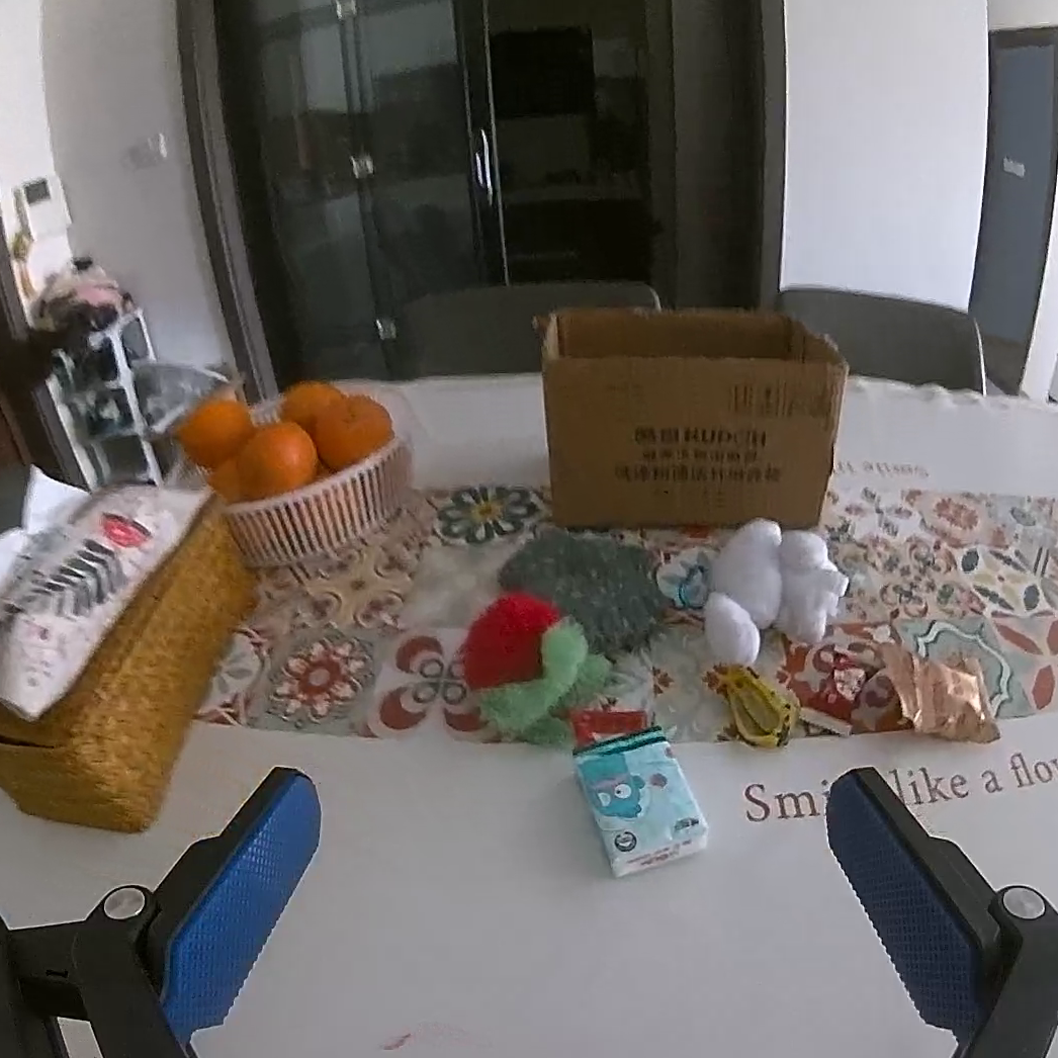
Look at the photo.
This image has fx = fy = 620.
**Question:** If you rescaled a life-size picture of the tissue pack to the real size of the box near (678, 418), would it get bigger?
**Answer:** yes

**Question:** From one position equally far from both, which of the tissue pack or the box near (678, 418) would only fit entirely in the frame at a wider zoom?
**Answer:** the box

